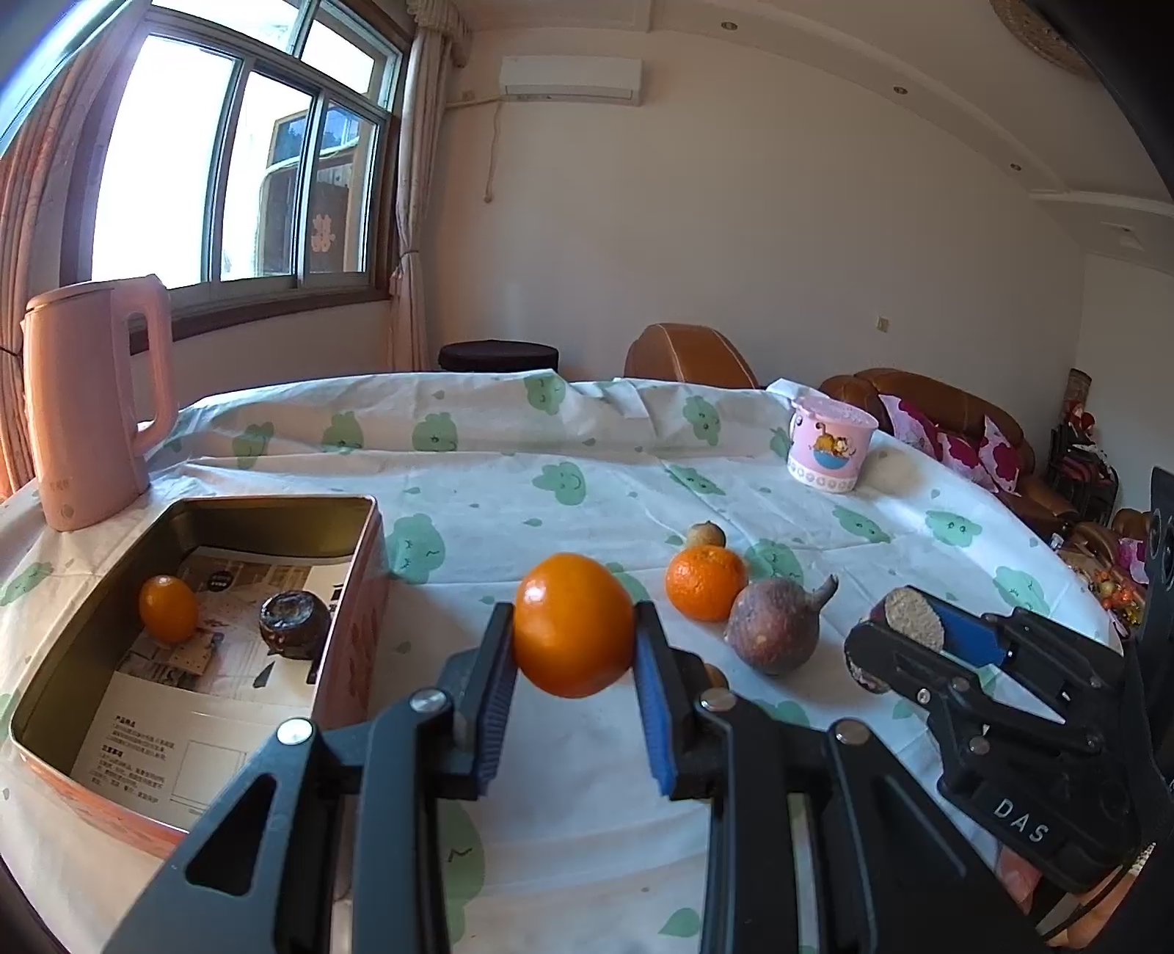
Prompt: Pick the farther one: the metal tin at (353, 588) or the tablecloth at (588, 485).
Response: tablecloth

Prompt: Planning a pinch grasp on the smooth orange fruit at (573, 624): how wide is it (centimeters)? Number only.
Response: 3.0

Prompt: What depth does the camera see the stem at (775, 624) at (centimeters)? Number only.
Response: 18.4

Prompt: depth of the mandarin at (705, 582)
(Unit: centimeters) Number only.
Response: 22.4

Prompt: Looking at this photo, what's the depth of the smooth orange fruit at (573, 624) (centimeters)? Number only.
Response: 10.2

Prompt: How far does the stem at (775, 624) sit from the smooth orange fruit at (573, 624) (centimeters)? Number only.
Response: 12.6

